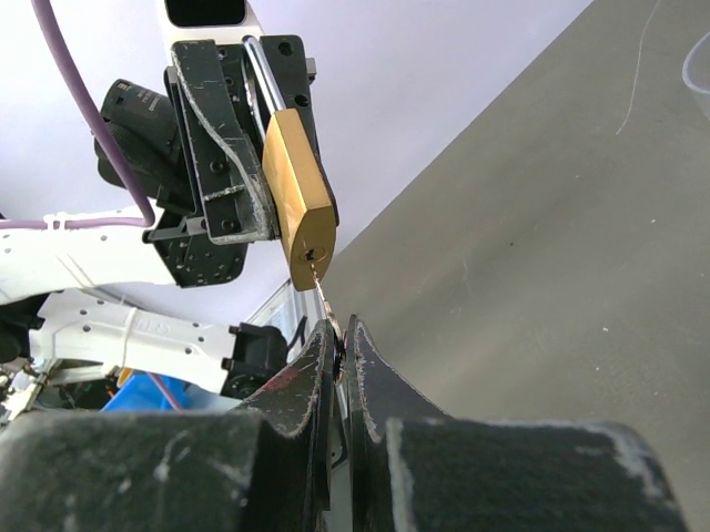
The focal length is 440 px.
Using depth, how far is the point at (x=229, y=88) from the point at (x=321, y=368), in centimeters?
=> ~16.9 cm
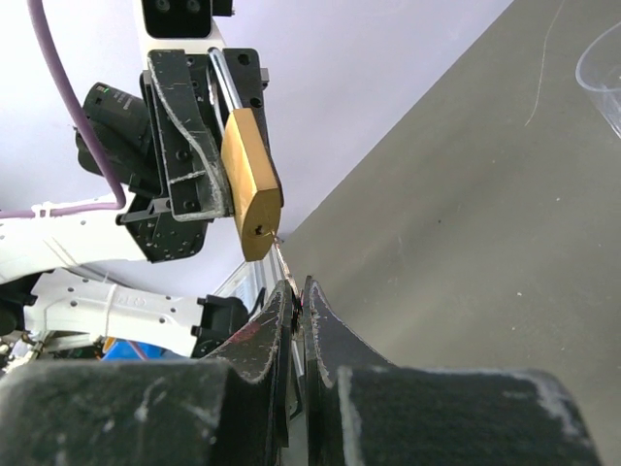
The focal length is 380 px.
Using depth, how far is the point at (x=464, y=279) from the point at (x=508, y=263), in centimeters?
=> ~5.0 cm
